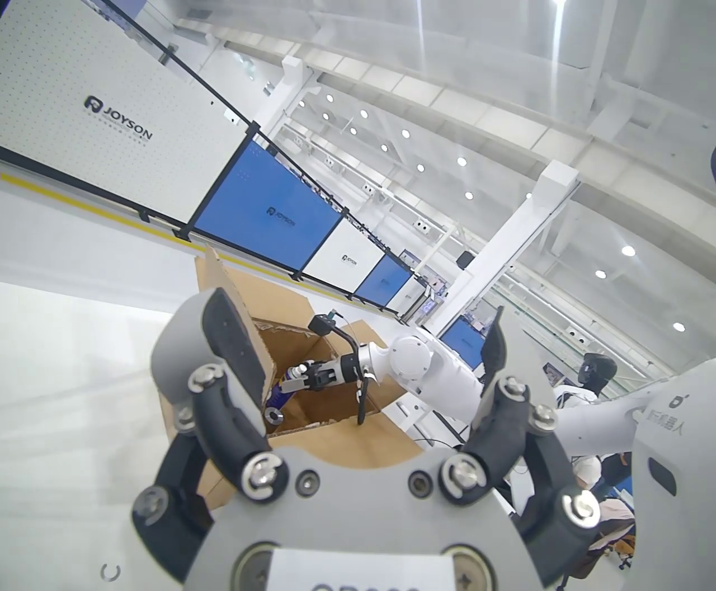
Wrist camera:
From this vantage point, how far off is the surface at <370, 466>?
approximately 1.2 feet

Depth reading at the surface at <321, 28>?
approximately 24.7 feet

How far from the camera would you say the surface at <568, 131> is?
approximately 22.4 feet

So how far away from us is the surface at <377, 196> in this picture?
approximately 28.5 feet

i need the depth for the surface at <586, 310>
approximately 28.4 feet

Estimate the real-world distance between the surface at <377, 196> and the surface at <321, 28>.
approximately 17.0 feet

